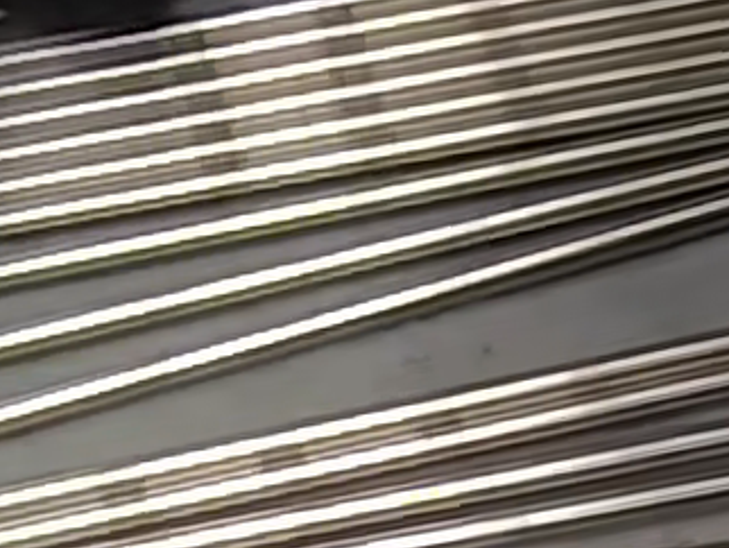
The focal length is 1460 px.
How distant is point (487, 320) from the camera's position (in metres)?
0.329

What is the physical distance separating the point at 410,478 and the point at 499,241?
0.058 m

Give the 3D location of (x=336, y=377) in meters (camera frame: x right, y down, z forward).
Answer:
(-0.006, 0.023, 0.324)

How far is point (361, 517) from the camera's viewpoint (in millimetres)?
313

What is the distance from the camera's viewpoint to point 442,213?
1.102ft

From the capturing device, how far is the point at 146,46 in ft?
1.139

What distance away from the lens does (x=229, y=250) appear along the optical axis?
337 mm

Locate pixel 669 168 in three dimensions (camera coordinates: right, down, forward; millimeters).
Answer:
(70, -24, 334)

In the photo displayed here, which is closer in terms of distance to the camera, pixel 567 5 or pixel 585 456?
pixel 585 456

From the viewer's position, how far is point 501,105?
0.339 metres

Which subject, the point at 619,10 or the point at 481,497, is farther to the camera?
the point at 619,10

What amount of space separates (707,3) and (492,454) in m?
0.120

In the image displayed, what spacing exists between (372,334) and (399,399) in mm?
17

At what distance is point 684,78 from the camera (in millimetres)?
339

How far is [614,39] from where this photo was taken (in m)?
0.342

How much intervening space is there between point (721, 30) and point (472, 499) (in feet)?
0.411

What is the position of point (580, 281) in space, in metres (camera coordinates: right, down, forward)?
(0.049, 0.002, 0.330)

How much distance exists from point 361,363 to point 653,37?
0.103 meters

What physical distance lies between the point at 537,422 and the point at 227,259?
8.0 cm

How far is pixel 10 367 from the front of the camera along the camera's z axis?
1.085 feet
